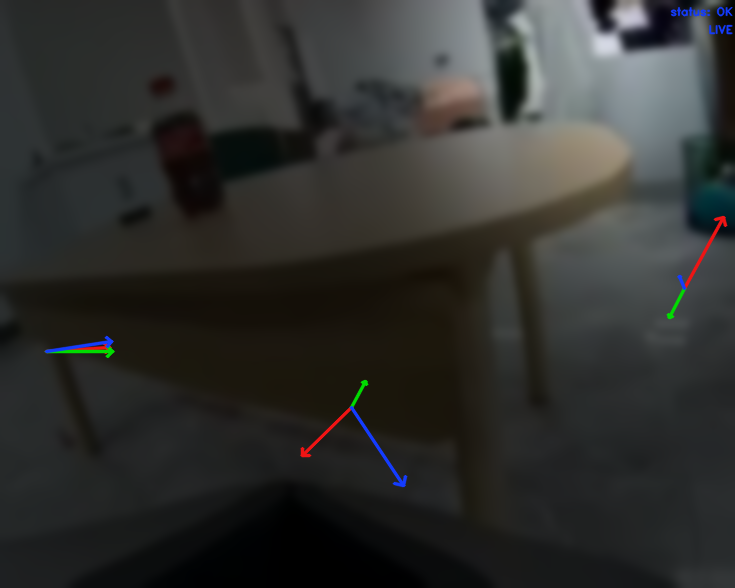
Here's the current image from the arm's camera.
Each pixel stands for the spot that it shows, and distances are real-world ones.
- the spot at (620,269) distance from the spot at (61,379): 139.5 centimeters
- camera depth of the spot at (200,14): 279.5 centimeters
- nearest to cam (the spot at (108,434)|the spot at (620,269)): the spot at (108,434)
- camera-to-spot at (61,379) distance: 66.5 centimeters
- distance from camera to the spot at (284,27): 405.7 centimeters
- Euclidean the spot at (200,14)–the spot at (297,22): 161.7 centimeters
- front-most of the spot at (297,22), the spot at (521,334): the spot at (521,334)
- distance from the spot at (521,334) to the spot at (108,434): 98.1 centimeters
